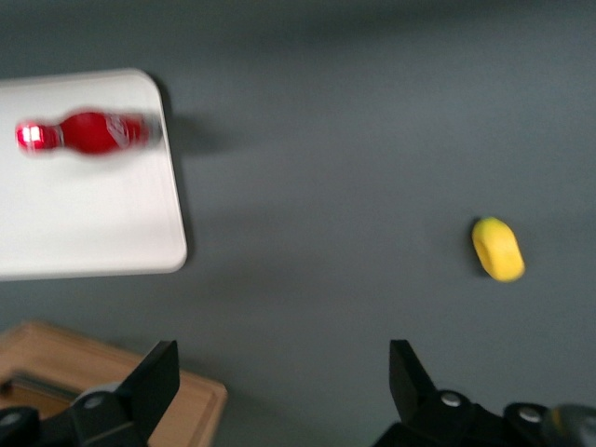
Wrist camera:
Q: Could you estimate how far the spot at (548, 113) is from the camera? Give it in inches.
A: The spot at (548, 113) sits about 17.1 inches away.
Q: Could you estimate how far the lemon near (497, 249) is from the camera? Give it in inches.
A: The lemon near (497, 249) sits about 17.0 inches away.
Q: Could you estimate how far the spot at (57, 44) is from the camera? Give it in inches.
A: The spot at (57, 44) sits about 17.6 inches away.
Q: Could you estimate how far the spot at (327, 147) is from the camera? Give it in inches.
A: The spot at (327, 147) sits about 18.1 inches away.
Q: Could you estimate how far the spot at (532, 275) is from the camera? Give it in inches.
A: The spot at (532, 275) sits about 19.3 inches away.
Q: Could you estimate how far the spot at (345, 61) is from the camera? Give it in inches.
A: The spot at (345, 61) sits about 17.0 inches away.
